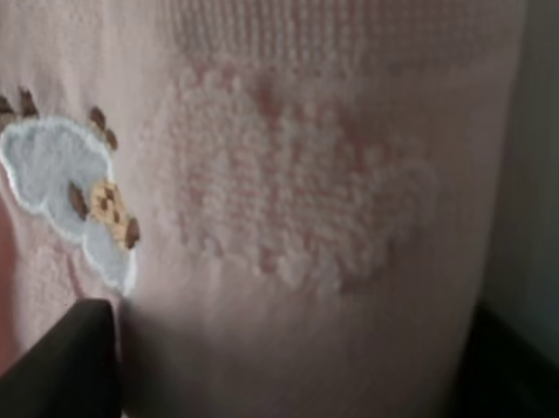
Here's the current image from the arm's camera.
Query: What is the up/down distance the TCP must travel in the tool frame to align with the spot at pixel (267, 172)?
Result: Around 3.5 centimeters up, I think.
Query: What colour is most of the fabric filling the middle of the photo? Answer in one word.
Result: Pink
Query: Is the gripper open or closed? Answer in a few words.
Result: Open, with its fingers apart
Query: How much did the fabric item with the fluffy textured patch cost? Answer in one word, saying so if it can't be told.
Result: Unknown
